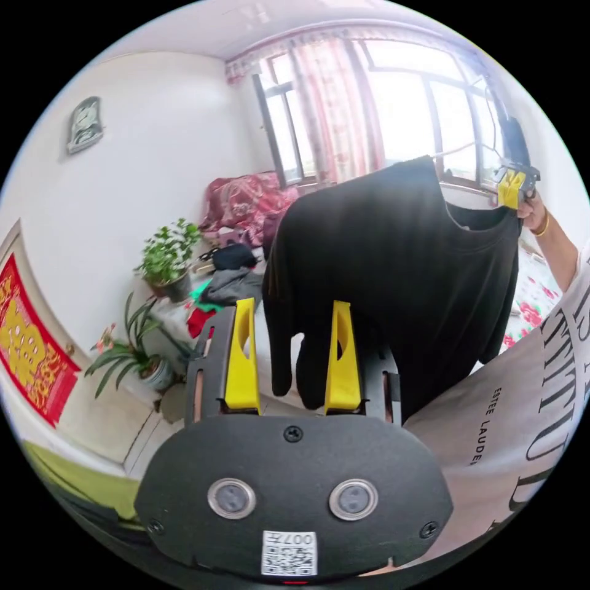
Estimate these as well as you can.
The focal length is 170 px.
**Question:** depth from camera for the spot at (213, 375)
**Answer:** 2.7 in.

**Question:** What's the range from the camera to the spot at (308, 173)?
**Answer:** 72.0 in.

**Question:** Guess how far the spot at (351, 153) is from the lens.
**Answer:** 50.8 in.

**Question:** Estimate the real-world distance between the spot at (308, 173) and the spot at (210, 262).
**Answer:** 67.6 in.

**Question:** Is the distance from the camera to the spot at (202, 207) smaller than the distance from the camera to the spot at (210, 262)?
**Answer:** No.

